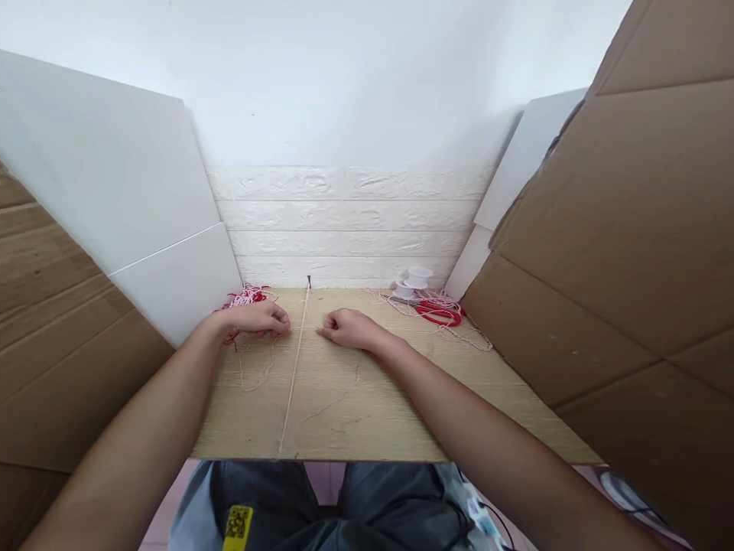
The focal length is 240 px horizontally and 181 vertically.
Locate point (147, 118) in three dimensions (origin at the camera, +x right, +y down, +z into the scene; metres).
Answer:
(-0.298, -0.286, 0.281)

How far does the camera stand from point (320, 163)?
38.9 cm

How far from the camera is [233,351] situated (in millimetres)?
379

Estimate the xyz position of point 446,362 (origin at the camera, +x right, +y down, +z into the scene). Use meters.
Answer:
(0.124, 0.186, 0.419)

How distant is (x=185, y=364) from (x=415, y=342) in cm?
36.0

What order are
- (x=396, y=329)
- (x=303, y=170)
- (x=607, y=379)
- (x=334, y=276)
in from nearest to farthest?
(x=607, y=379), (x=303, y=170), (x=396, y=329), (x=334, y=276)

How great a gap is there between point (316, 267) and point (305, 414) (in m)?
0.357

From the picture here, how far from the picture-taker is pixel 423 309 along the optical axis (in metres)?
0.540

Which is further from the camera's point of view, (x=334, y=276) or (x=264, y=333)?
(x=334, y=276)

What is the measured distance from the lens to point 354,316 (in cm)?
39.7

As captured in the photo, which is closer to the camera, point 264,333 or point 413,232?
point 264,333

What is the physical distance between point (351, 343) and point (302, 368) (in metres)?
0.094

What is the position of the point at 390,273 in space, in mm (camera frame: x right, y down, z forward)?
(50, -7, 580)

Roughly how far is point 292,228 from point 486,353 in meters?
0.459

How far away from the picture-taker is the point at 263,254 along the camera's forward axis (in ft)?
1.631

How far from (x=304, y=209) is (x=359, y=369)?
0.377 m

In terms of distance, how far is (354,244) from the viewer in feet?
1.660

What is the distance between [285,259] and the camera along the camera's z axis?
514 mm

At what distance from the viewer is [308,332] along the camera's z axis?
439 millimetres

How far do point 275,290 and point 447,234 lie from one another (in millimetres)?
417

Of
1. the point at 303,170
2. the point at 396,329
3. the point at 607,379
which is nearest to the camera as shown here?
the point at 607,379

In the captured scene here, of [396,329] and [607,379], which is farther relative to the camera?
[396,329]

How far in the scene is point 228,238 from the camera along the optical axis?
446 mm
